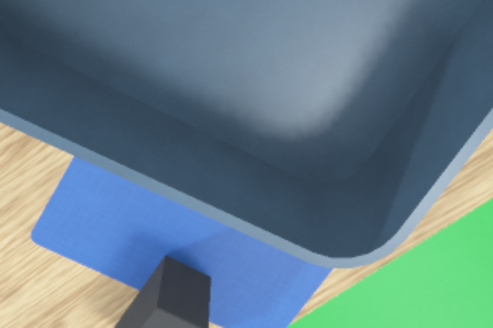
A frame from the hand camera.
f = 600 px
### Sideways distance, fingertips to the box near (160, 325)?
54 millimetres left.

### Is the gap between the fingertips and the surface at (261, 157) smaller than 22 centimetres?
No.

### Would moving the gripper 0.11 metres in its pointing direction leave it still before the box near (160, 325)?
Yes.

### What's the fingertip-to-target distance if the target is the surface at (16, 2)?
303 millimetres.

